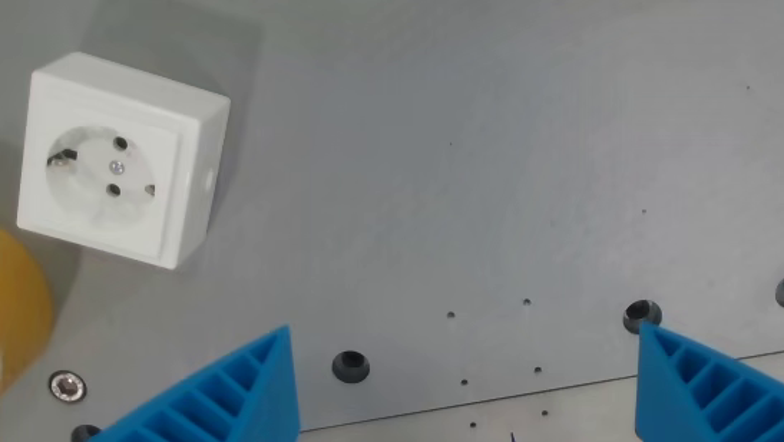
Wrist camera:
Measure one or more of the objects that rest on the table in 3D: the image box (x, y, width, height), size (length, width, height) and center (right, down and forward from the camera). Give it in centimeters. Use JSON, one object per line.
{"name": "white power socket", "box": [17, 53, 212, 215], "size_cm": [6.4, 6.2, 5.0], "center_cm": [-10.2, -2.4, 36.2]}

